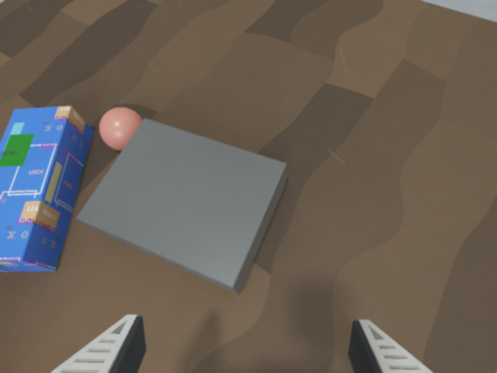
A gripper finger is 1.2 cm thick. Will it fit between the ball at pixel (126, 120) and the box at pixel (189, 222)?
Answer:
nope
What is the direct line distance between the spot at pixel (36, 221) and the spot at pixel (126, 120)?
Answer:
10.5 cm
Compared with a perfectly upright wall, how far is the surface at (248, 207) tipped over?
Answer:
90 deg
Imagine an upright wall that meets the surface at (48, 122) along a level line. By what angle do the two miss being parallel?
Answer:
90 deg
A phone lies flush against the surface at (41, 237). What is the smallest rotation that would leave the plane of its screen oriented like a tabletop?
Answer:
90 deg
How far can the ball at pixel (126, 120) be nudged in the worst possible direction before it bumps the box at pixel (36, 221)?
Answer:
2.2 cm
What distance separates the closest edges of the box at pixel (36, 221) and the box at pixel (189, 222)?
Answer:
2.9 cm
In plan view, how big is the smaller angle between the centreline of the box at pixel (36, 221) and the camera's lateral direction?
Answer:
90 deg
